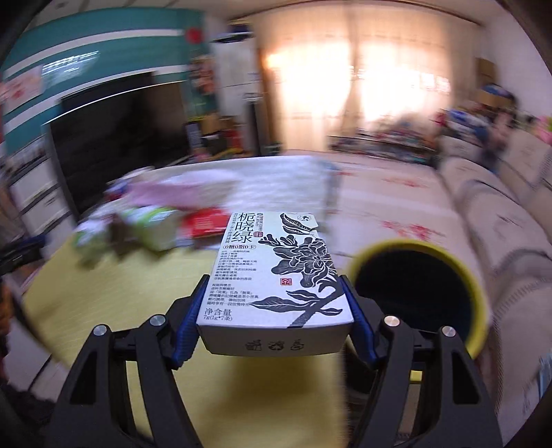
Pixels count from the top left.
Seen from the camera, the spot at pixel (239, 396) lies at a depth of 123 millimetres.
Looking at the spot at pixel (329, 356) and the spot at pixel (407, 174), the camera sits closer to the spot at pixel (329, 356).
Checking the spot at pixel (374, 91) against the spot at pixel (292, 162), the one with less depth is the spot at pixel (292, 162).
